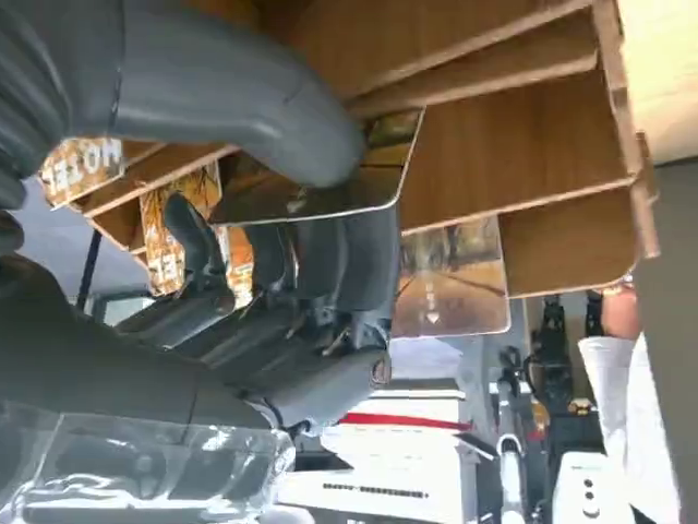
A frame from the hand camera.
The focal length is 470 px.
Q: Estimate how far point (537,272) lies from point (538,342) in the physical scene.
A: ~2.12 m.
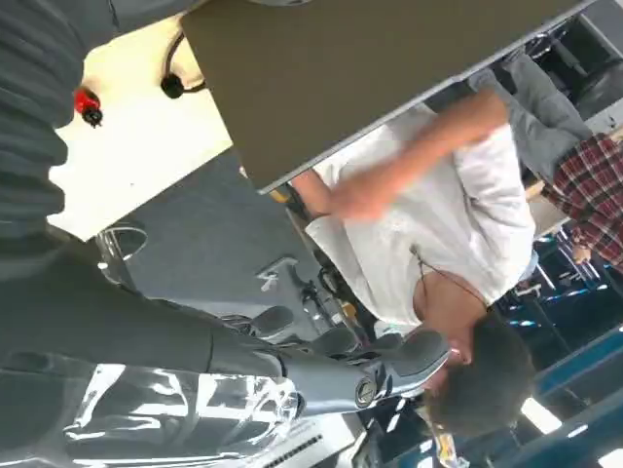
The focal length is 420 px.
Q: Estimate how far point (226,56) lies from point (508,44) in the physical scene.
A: ~0.20 m.
